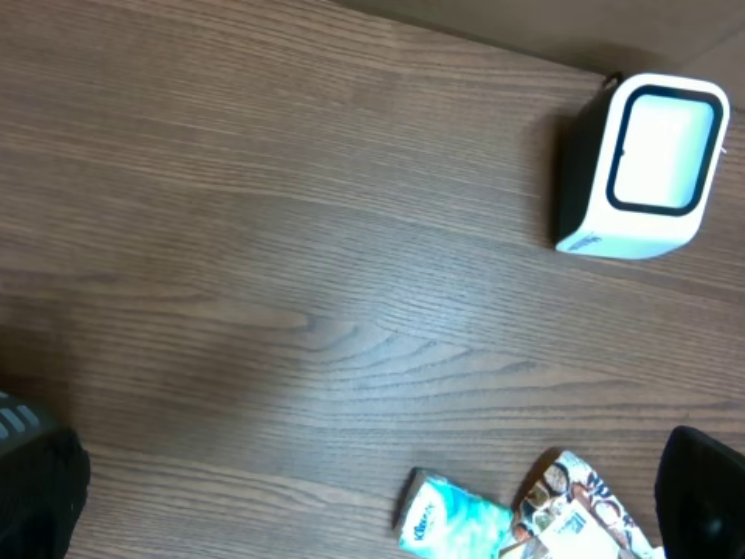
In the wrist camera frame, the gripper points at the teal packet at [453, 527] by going down.
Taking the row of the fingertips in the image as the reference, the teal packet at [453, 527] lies below it.
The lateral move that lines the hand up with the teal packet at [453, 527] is 7.9 cm right.
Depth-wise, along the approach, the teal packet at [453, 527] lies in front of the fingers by 17.5 cm.
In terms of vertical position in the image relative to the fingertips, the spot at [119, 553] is further down.
